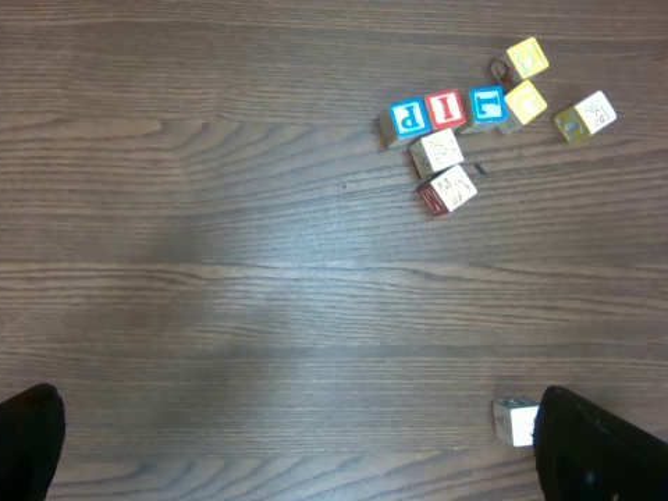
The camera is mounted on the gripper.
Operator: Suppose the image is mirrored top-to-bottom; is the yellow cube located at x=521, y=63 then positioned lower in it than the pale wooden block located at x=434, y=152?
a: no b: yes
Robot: b
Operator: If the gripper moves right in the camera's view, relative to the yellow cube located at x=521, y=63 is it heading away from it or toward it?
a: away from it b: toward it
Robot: b
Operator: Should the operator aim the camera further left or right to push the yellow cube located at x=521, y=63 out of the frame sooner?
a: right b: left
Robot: b
